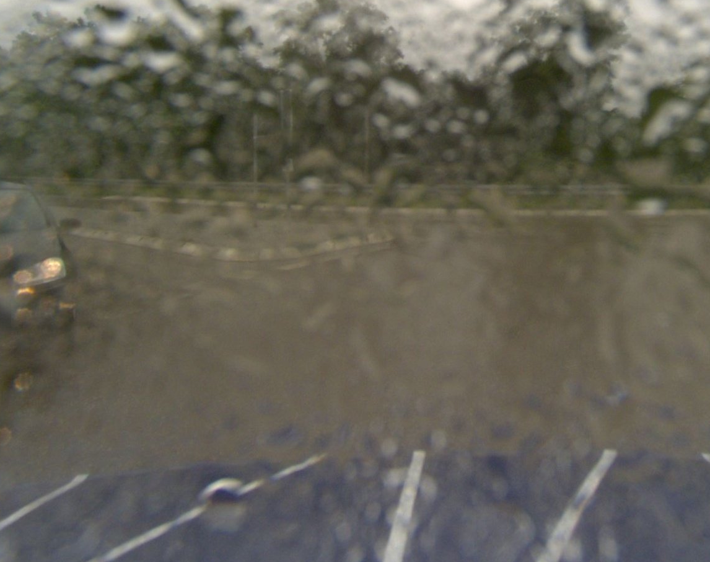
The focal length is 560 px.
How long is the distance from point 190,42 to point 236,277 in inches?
1176

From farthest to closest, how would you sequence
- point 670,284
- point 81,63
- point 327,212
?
point 81,63, point 327,212, point 670,284

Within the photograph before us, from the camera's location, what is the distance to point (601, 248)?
1114 cm

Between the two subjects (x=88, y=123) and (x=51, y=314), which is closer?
(x=51, y=314)

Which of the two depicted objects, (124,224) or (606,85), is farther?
(606,85)

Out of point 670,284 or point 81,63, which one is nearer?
point 670,284

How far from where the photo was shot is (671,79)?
40138 mm

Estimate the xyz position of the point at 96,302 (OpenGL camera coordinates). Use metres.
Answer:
(-3.19, -0.21, -7.72)

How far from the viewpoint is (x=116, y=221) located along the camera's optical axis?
15959 millimetres

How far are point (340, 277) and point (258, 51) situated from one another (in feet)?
114

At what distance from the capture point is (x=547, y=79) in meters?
24.3

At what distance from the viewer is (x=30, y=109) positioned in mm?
43379

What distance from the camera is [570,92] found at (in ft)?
76.9

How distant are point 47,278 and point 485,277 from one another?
5.67m

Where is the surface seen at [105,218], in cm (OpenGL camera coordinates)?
(-705, 190, -1710)

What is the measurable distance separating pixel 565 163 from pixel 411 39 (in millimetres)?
14405

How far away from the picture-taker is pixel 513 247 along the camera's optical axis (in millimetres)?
11415

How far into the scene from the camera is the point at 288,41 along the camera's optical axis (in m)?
29.1

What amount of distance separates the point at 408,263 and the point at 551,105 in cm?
1945

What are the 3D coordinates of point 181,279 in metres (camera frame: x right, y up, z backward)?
(-2.56, 0.08, -9.10)

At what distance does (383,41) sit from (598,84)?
13479 millimetres

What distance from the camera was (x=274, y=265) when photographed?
31.8ft

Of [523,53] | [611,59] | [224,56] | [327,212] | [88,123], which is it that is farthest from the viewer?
[88,123]
